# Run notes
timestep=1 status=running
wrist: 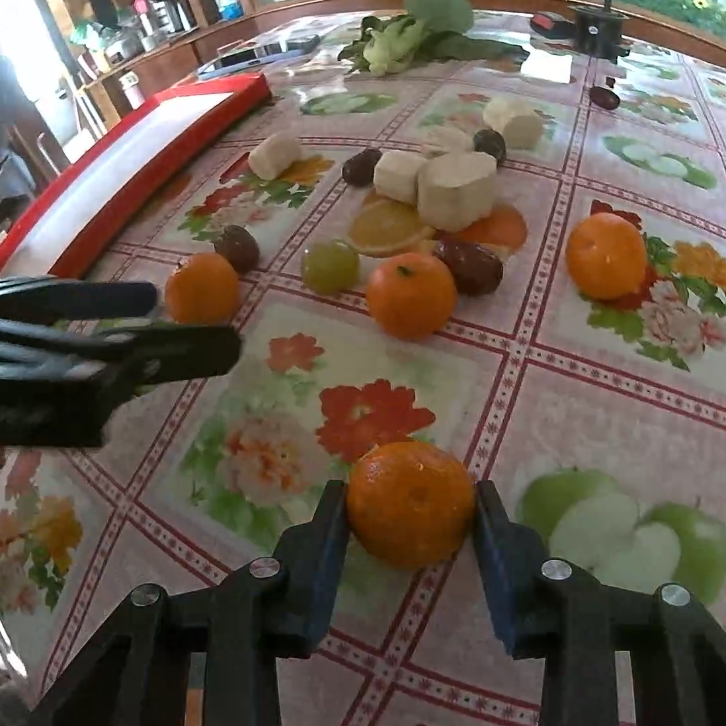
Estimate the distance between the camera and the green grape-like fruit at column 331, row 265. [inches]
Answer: around 6.3 inches
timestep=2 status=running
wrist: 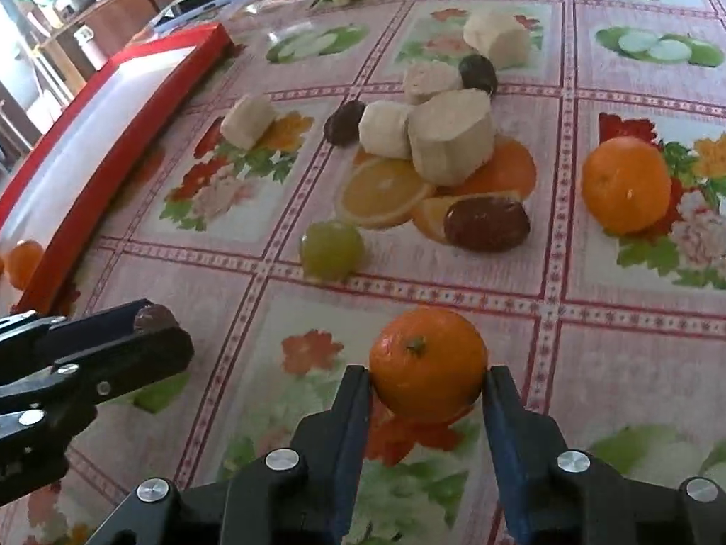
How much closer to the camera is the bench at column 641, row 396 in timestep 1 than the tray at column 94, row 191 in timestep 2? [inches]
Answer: 3.4 inches
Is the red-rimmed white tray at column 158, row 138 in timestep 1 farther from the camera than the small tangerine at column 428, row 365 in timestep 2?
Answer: yes
